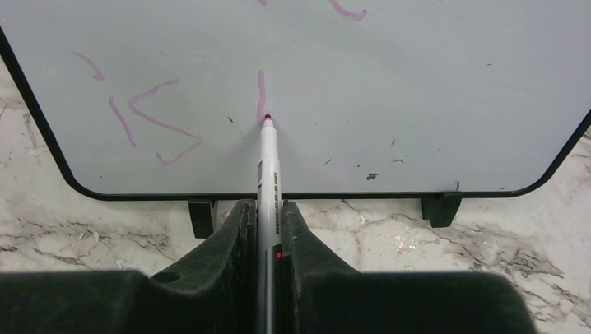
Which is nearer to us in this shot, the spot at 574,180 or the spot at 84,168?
The spot at 84,168, I think.

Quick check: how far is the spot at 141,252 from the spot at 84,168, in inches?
I'd say 2.7 inches.

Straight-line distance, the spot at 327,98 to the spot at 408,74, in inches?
Estimated: 1.6 inches.

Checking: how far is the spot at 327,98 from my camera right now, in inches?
It's roughly 7.2 inches from the lens.

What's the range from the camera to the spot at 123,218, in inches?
About 9.3 inches from the camera.

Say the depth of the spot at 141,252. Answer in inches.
Looks like 9.2 inches.

